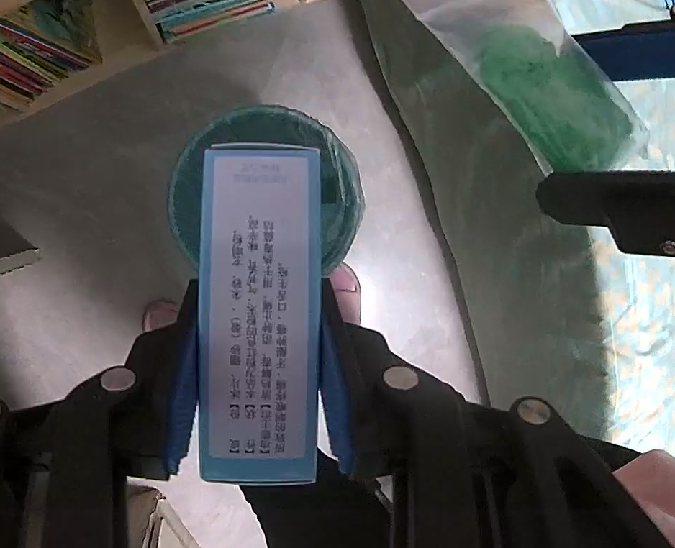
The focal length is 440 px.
If you measured from the camera, would the spot at (527, 183) or the spot at (530, 371) be closer? Tell me briefly.
The spot at (527, 183) is closer to the camera.
is there a light-blue box here
Answer yes or no.
yes
I want to know how far the grey floor at (85, 176) is from the spot at (289, 464). Give it in metres. Tell me briefly.
It comes to 0.780 m.
I'd like the distance from the camera to the green liner at (341, 205). Give it in metres. Tell me briefly.
0.570 m from the camera.
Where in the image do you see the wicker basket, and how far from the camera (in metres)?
I don't see the wicker basket anywhere in the frame.
what depth is the spot at (450, 410) at
Give it in metres. Tell me briefly.
That's 0.074 m.
